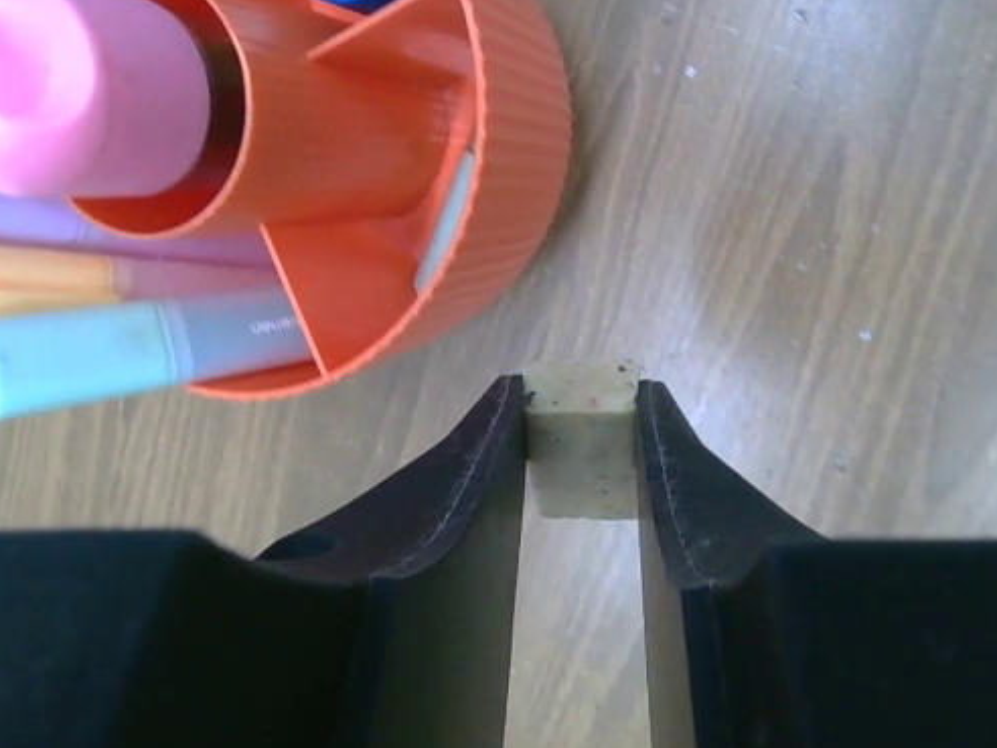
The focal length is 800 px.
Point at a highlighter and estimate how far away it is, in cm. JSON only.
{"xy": [51, 359], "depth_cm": 18.5}
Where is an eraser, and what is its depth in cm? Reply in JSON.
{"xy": [578, 404], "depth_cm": 14.0}
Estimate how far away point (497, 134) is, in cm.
19.2
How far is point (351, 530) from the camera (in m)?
0.08
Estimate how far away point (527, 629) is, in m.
0.31
